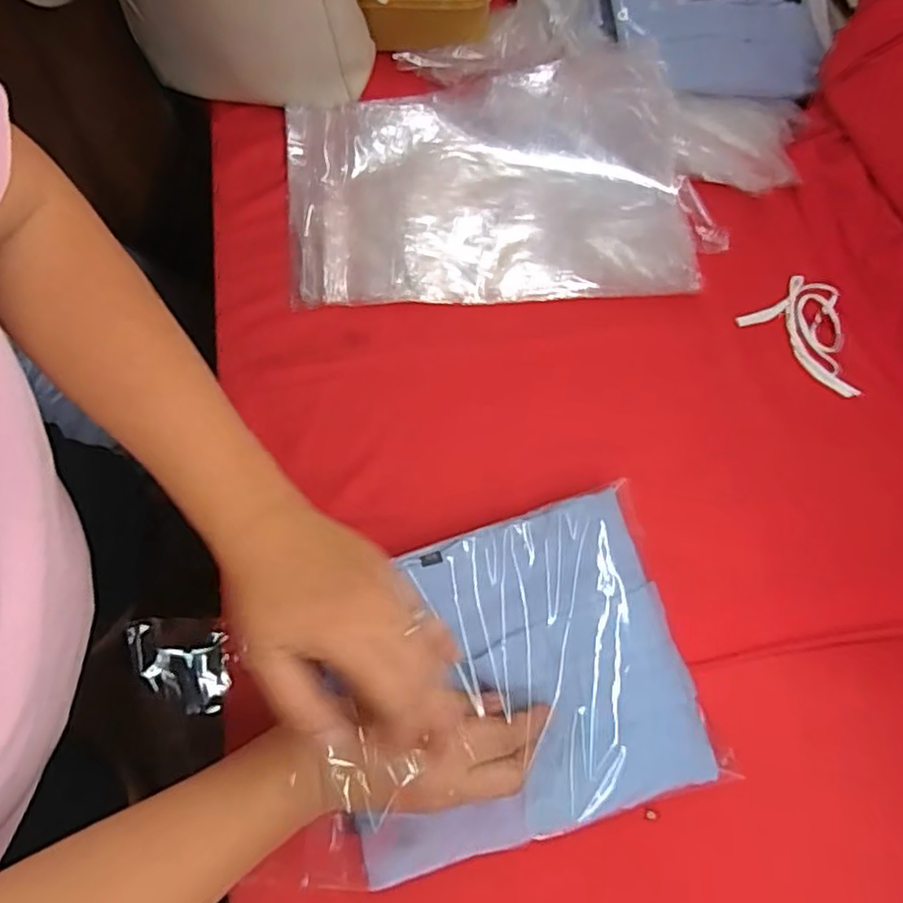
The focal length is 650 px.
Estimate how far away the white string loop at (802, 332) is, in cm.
61.7
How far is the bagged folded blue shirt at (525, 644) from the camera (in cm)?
45.5
